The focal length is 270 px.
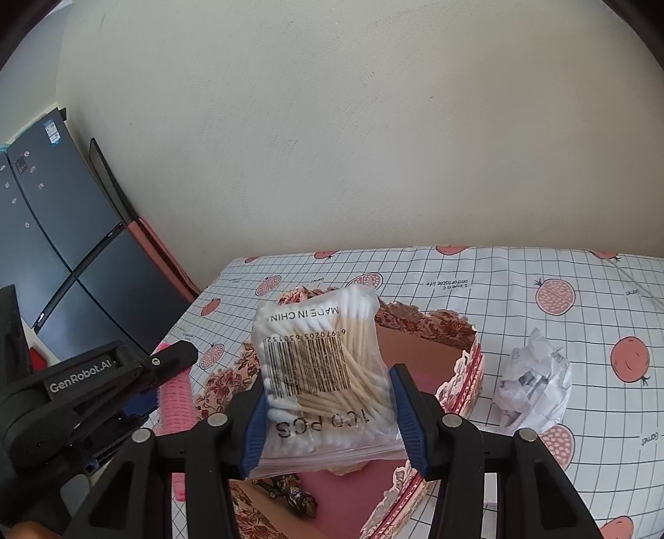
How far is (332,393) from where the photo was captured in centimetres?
9.6

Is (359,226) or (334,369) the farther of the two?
(359,226)

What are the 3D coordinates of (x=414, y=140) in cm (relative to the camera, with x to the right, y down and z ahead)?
(14.1, -22.7, 41.5)

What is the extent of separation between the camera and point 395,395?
9.6 centimetres

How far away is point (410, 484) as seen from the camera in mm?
131

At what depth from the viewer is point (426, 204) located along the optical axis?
48.7cm

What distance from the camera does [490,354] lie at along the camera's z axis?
0.265 m

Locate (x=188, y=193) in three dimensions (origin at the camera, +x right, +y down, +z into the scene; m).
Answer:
(-0.533, -0.299, 0.878)

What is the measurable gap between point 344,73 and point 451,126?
20.5 cm

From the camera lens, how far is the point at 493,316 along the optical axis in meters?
0.302

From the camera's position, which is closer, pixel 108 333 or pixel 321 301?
pixel 321 301

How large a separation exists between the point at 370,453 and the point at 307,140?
1.819ft

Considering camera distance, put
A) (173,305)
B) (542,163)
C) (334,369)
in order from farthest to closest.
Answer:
(173,305)
(542,163)
(334,369)

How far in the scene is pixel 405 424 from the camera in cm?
8.1

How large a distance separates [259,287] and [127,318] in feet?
3.607

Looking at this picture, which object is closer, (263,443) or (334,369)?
(263,443)

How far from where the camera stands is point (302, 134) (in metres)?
0.514

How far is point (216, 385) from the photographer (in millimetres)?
259

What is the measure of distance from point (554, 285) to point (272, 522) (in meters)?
0.438

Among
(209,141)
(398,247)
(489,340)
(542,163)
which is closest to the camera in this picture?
(489,340)

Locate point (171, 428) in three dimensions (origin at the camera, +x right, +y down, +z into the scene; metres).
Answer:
(-0.093, 0.088, 0.114)

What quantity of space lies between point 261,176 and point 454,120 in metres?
0.481
